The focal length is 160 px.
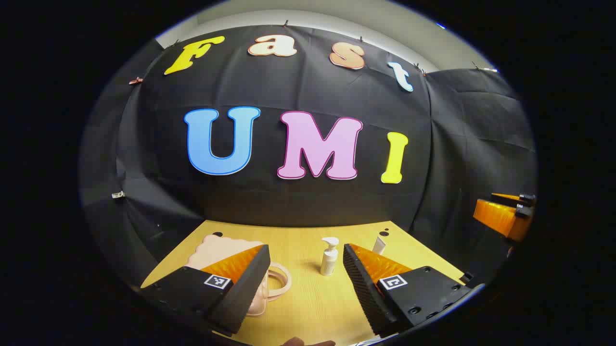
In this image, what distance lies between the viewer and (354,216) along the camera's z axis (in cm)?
76.4

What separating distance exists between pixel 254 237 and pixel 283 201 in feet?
0.775

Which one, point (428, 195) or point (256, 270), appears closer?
point (256, 270)

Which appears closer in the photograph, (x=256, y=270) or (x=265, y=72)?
(x=256, y=270)

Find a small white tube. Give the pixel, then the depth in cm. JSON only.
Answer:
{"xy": [379, 245], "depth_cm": 41.7}

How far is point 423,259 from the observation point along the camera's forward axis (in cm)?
43.5

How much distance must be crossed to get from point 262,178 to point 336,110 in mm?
450

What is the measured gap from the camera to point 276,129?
22.94 inches

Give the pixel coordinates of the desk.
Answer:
(308, 298)

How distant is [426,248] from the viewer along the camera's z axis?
51.1cm

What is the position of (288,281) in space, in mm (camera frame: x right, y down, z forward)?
(-60, 309, 312)

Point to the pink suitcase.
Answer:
[226,247]

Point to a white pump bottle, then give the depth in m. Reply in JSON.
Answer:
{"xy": [329, 257], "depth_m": 0.397}

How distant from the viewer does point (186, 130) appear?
48.7cm

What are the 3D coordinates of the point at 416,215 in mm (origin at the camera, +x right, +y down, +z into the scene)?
(700, 300, 840)

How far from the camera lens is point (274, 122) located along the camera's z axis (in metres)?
0.571

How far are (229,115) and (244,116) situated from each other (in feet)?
0.216

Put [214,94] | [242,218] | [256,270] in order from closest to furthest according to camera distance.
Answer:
[256,270] → [214,94] → [242,218]

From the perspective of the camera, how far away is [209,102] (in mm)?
481

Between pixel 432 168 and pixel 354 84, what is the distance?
0.729 meters

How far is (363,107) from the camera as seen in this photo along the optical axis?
24.30 inches
